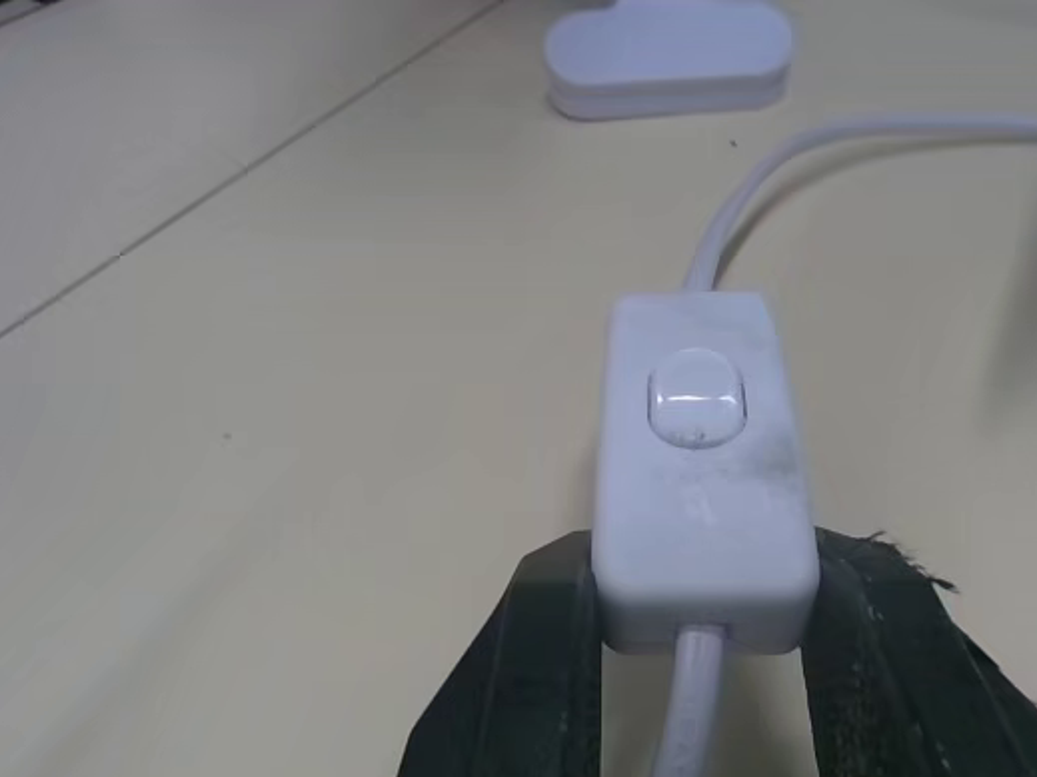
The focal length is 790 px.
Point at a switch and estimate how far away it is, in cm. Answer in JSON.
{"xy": [700, 442], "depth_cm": 9.1}
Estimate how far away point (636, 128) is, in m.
0.232
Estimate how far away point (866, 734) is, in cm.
7.0
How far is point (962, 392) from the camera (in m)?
0.157
